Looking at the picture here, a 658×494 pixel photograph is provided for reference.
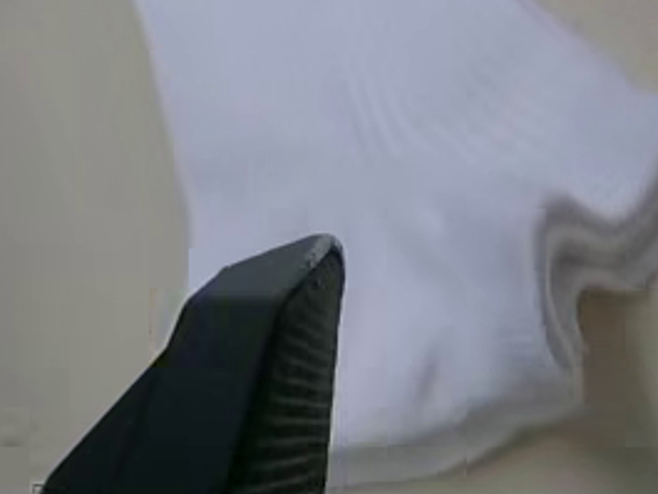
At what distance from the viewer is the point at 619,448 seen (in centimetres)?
14.2

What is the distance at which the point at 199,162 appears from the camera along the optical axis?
21.2 cm

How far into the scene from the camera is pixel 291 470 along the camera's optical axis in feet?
0.255

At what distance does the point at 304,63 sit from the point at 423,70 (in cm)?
2.9

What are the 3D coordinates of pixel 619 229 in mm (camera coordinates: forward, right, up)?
(145, 44, 2)

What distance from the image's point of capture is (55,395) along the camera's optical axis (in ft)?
0.692

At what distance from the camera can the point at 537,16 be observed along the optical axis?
0.179 metres

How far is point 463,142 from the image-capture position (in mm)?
172

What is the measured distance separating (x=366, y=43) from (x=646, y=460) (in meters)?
0.100

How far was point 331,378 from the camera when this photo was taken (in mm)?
96

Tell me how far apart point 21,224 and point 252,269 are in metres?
0.158

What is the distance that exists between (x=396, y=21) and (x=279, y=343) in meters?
0.132

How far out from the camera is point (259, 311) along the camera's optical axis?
7.7 cm

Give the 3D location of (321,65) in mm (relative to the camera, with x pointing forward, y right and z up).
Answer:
(200, -1, 37)

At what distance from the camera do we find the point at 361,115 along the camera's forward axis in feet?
0.620

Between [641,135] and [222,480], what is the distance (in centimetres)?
10.7

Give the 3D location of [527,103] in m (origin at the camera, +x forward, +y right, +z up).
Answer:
(0.169, 0.035, 0.025)
